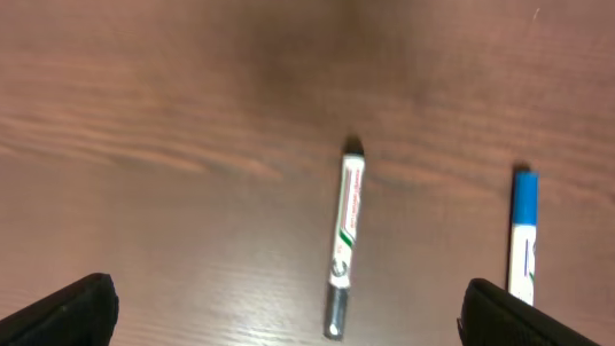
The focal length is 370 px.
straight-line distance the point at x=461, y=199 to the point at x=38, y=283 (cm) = 33.9
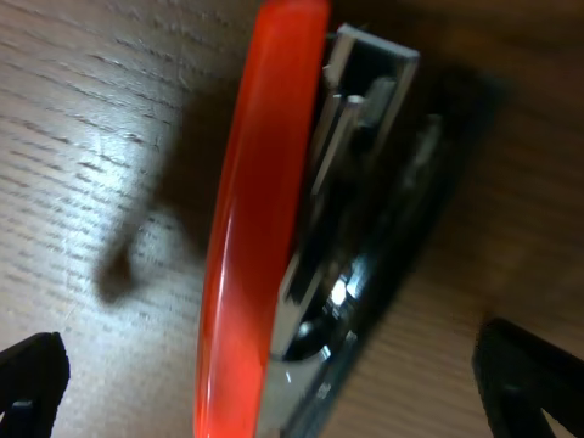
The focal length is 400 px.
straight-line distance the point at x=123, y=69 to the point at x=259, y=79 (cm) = 3.7
